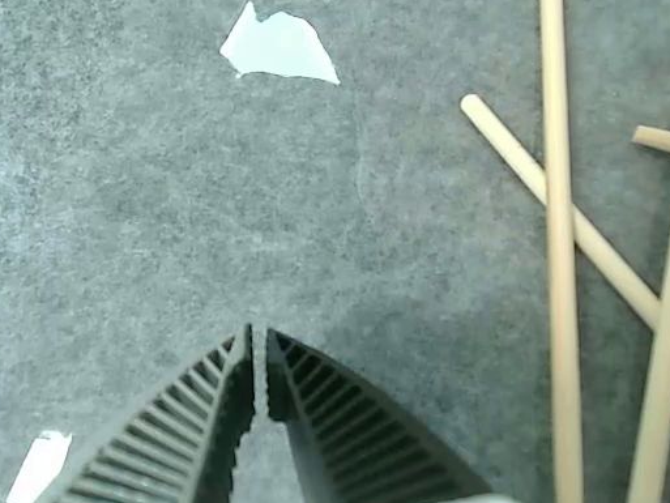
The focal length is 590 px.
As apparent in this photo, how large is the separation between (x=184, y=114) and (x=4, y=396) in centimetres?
10.1

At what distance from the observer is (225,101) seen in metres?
0.182

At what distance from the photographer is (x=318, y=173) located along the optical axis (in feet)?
0.561

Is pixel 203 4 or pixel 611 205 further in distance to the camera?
pixel 203 4

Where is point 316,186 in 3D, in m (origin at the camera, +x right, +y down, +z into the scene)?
(-0.005, -0.019, 0.170)

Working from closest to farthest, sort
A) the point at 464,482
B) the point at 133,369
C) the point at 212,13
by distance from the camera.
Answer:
1. the point at 464,482
2. the point at 133,369
3. the point at 212,13

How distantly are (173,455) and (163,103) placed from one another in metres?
0.127

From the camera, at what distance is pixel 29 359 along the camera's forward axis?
17.3 cm

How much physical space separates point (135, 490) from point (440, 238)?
0.104 metres

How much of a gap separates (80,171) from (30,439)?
0.082 m

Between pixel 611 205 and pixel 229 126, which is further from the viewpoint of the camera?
pixel 229 126

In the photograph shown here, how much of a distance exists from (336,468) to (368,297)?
0.077 m

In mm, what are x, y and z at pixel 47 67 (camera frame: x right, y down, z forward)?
(-98, -63, 196)

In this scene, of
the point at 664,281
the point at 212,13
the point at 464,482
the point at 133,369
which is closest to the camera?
the point at 464,482

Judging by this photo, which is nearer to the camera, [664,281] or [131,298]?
[664,281]

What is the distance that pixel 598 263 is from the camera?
149 mm

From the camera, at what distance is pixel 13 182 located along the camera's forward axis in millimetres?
188

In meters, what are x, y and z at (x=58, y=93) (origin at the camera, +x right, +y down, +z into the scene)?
(-0.093, -0.053, 0.193)

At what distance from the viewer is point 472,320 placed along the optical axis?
6.08 inches

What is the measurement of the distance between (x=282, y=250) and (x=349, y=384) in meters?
0.067

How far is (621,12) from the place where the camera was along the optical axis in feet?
0.550

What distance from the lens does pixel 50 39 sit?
19.9 centimetres

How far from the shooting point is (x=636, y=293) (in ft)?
0.474
